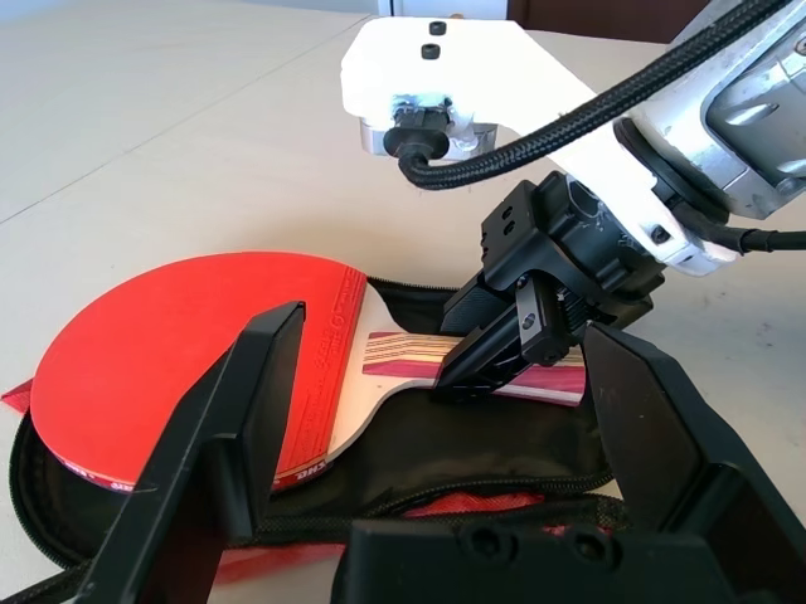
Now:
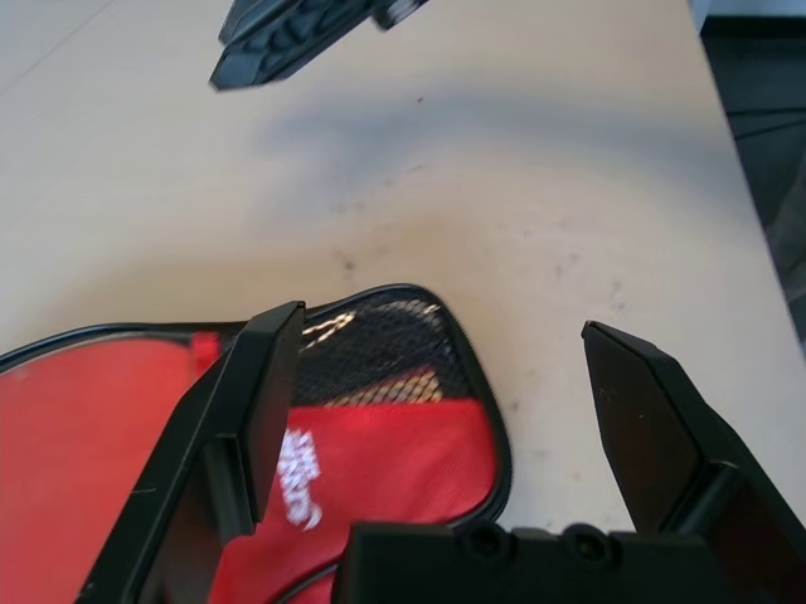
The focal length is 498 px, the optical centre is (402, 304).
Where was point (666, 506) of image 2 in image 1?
on the gripper
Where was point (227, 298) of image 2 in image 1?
[381, 251]
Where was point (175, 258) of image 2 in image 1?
[344, 211]
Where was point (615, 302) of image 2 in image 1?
[766, 339]
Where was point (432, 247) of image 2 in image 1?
hidden
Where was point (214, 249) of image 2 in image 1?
[378, 211]
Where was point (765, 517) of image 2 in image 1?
on the gripper
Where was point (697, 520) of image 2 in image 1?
on the gripper
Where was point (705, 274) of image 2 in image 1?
out of view
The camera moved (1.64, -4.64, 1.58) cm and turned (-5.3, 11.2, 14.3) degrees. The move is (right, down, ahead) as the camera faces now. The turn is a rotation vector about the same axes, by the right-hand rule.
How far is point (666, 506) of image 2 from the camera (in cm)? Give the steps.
Match in image 1: it moves with the camera, so can't triangulate
Estimated depth: about 8.4 cm
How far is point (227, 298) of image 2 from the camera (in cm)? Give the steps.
Match in image 1: (381, 251)
Lens distortion: small
With the camera's turn undone = (381, 251) rotated by (5.3, -11.2, -14.3) degrees = (262, 221)
Shift in y = 221 - 298 = -77 px
Pixels from centre = 221 - 304 = -83 px
Depth = (focal length * move down - pixels from centre * move ahead) / shift = (498 * (-4.64) - (-83) * 1.58) / (-77) = (-2310.72 - (-131.14)) / (-77) = -2179.58 / (-77) = 28.3 cm
